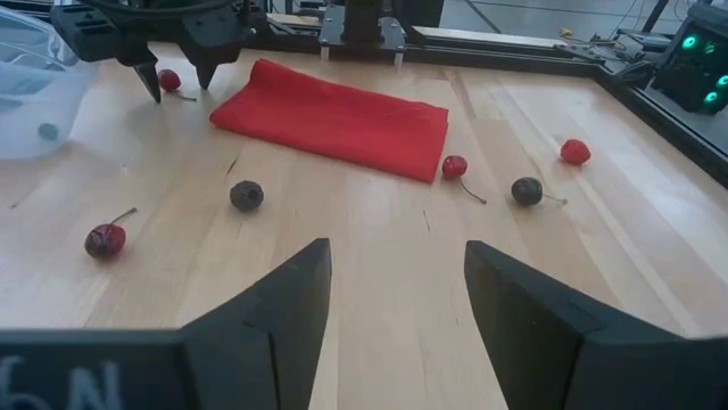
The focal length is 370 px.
In the camera image, which side of the red berry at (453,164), right or left, is the one nearer the gripper?
Answer:
left
Suppose the robot spins its wrist half a turn around the camera's viewing axis. Would the red berry then appear left or right of the red cherry at (575,149)?
Answer:
right
